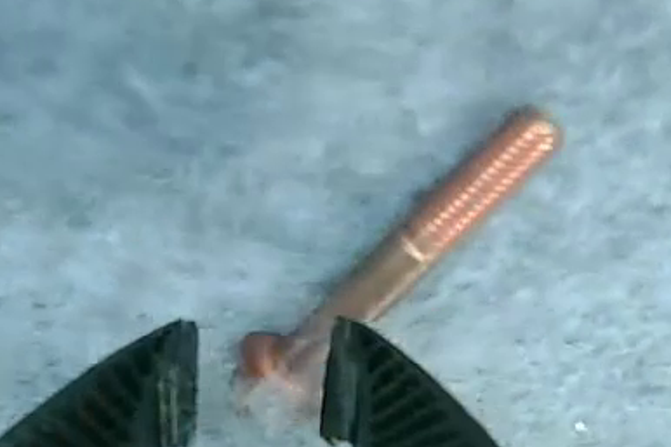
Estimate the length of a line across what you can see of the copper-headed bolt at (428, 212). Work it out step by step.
Physical size ≈ 6.9 cm
Endpoints: (273, 381), (525, 108)
Size in pixels = √((525 - 273)² + (381 - 108)²) = 372 px
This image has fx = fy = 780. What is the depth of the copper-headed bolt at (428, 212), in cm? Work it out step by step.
Distance from the camera = focal length × physical size / size in pixels = 780 × 6.9 / 372 = 14.5 cm
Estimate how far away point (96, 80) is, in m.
0.121
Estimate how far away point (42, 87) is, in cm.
12.2
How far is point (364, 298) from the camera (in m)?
0.144
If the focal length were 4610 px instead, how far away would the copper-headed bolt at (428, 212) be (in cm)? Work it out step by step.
Distance from the camera = focal length × physical size / size in pixels = 4610 × 6.9 / 372 = 85.5 cm
